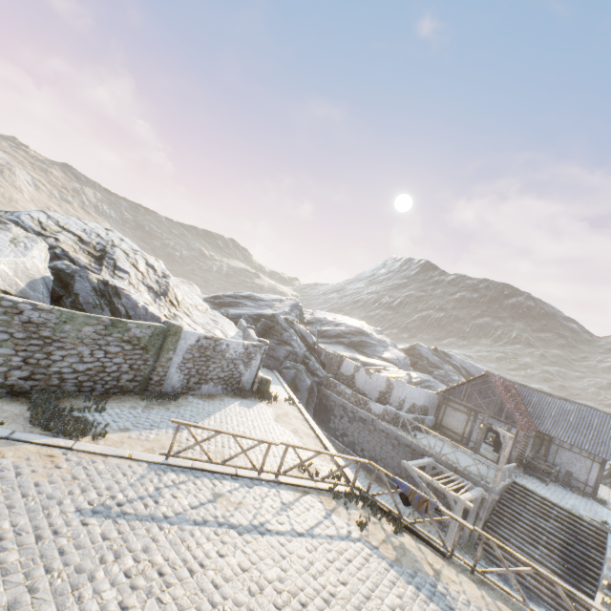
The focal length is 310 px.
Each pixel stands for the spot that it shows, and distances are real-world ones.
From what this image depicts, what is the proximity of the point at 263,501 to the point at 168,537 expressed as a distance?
2.89m

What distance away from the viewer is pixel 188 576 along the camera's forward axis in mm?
5840

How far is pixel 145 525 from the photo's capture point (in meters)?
6.62

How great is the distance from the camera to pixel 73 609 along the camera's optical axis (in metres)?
4.69

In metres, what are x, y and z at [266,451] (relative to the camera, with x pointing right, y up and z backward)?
(-1.25, -4.71, -9.88)

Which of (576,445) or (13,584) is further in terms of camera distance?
(576,445)

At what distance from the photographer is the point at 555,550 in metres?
15.6

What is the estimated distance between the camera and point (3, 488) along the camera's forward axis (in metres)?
6.31

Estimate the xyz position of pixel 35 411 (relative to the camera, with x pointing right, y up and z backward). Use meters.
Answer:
(-7.72, -3.05, -8.75)

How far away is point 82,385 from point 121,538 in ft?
22.4

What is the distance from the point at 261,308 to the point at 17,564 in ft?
96.6

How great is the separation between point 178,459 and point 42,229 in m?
15.2

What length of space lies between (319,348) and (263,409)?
51.3ft

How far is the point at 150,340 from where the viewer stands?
12.5 metres

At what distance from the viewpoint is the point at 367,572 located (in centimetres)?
749

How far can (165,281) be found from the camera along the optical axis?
21859 mm

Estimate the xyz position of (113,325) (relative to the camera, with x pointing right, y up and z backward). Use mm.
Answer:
(-7143, -727, -11344)

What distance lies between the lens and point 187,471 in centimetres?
893

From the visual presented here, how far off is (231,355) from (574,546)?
2010cm

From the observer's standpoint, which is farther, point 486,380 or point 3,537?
point 486,380

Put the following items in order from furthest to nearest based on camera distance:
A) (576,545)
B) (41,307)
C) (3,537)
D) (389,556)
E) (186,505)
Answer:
(576,545) > (41,307) > (389,556) > (186,505) > (3,537)

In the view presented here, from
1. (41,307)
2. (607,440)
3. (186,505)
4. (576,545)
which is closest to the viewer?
(186,505)

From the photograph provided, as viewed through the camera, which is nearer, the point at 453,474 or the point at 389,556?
the point at 389,556
